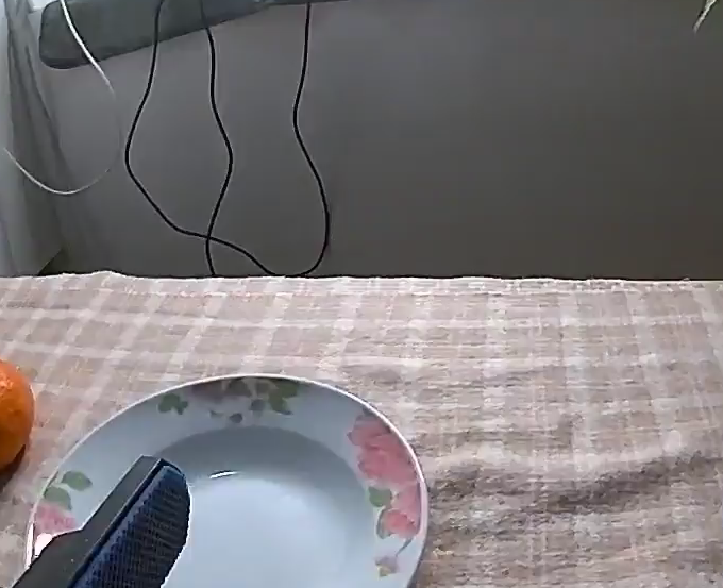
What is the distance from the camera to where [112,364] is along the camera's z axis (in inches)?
16.25

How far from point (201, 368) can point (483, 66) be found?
0.426 m

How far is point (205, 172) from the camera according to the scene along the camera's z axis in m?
0.732

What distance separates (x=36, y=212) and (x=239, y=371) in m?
0.559

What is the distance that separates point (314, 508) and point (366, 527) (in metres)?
0.033

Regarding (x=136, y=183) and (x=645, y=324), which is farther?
(x=136, y=183)

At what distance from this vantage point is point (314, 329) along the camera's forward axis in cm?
42.3

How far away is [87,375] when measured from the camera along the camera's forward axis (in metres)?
0.403

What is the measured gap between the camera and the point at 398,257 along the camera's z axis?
0.776m

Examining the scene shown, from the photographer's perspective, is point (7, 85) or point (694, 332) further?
point (7, 85)

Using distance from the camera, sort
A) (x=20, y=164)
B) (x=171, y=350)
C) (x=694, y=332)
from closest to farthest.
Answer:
(x=694, y=332) < (x=171, y=350) < (x=20, y=164)

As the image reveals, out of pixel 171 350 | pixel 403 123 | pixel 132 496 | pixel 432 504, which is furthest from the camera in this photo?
pixel 403 123

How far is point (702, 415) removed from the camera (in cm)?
31.8

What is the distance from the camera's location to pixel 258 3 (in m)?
0.627

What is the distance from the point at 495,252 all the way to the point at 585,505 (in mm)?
495

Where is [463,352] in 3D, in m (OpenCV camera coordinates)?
(0.060, 0.035, 0.388)

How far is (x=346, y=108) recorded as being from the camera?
68.1 cm

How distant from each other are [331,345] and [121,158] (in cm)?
47.4

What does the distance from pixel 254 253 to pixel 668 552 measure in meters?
0.623

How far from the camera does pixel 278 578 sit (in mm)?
260

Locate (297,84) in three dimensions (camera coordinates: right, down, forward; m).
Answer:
(-0.072, -0.220, 0.668)

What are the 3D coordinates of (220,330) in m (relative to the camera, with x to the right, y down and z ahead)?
(-0.095, 0.024, 0.432)

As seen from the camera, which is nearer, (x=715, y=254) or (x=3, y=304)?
(x=3, y=304)
